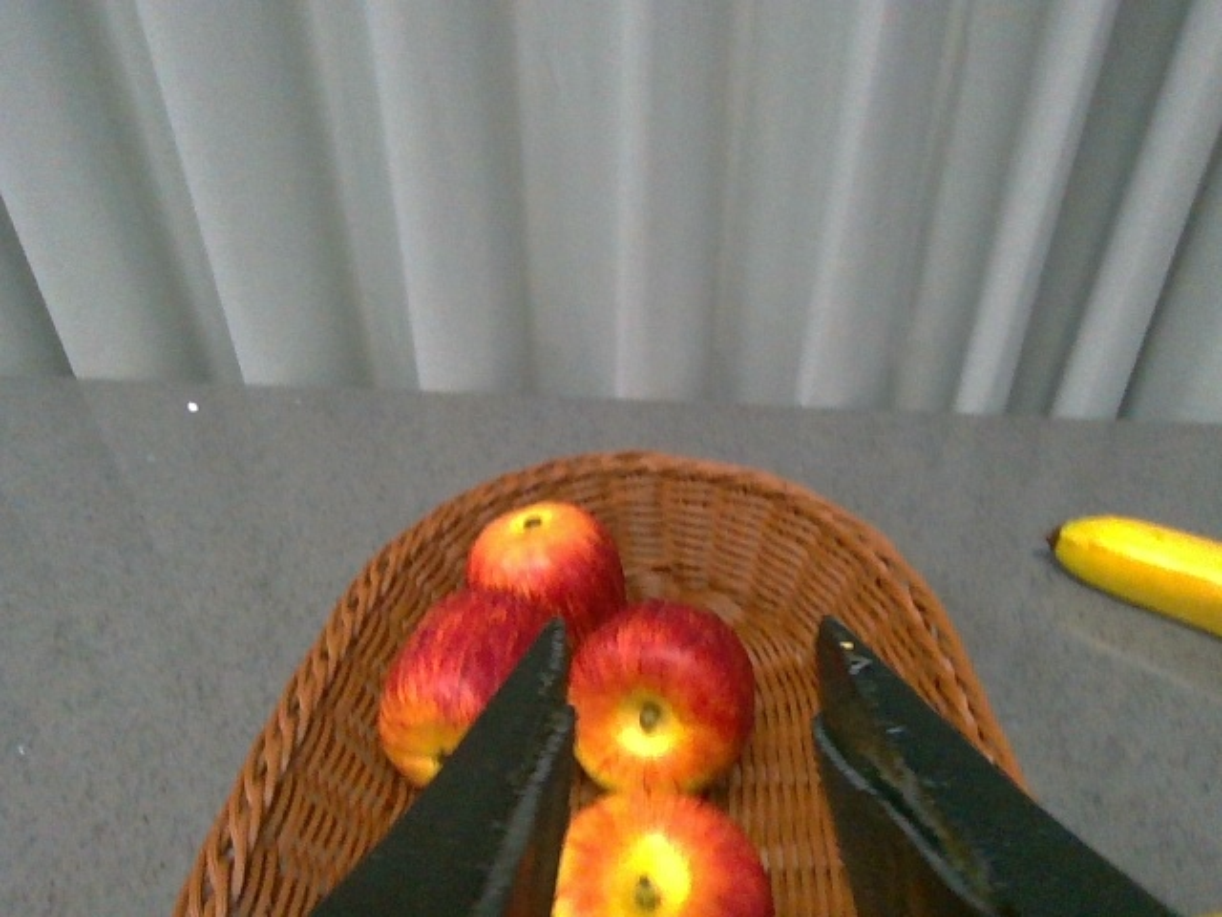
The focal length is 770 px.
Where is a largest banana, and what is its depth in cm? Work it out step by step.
Position in the image: (1159, 568)
Edges: (1129, 600), (1157, 525)
Apparent span = sqrt((1157 - 1129)**2 + (600 - 525)**2) = 80 px
Physical span ~ 4.0 cm
Depth = focal length * physical span / apparent span = 770 * 4.0 / 80 = 38.5 cm
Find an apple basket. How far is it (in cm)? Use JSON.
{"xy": [739, 543], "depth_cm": 37.2}
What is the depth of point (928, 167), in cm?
51.5
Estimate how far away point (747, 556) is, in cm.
37.0
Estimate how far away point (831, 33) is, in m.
0.475
